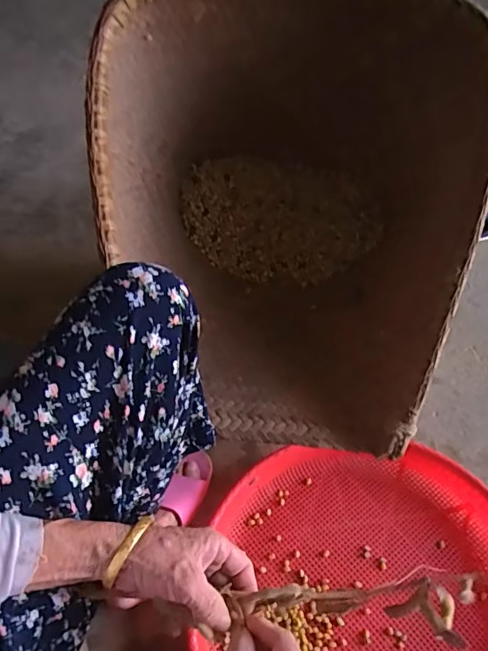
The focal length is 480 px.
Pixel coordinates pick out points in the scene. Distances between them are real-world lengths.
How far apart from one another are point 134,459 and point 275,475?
12.56 inches

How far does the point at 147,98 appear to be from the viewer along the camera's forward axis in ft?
2.107

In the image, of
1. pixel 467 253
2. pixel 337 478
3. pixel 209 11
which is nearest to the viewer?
pixel 467 253

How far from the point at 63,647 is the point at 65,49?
132.3cm

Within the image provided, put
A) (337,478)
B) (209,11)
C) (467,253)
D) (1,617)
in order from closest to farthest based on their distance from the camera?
1. (1,617)
2. (467,253)
3. (209,11)
4. (337,478)

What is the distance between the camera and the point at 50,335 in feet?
1.288

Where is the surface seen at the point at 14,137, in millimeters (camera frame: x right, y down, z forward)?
(-505, -404, 1149)

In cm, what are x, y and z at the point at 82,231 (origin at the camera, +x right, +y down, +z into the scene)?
(-30.5, -17.1, 96.1)

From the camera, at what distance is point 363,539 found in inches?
25.36

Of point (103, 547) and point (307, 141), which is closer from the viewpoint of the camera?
point (103, 547)

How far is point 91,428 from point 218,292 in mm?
368

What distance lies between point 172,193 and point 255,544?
1.681ft

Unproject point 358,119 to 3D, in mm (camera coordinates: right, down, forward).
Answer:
(156, -274, 688)

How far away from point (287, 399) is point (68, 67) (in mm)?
1121

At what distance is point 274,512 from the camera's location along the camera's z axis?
0.670m

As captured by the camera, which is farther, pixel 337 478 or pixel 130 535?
pixel 337 478

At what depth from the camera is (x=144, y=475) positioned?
42.8 centimetres

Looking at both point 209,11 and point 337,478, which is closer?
point 209,11

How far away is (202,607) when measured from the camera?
0.338 metres

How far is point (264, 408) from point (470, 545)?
14.77 inches

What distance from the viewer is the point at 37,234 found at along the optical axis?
39.10 inches

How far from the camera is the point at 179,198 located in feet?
2.430

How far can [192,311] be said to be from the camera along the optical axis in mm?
423
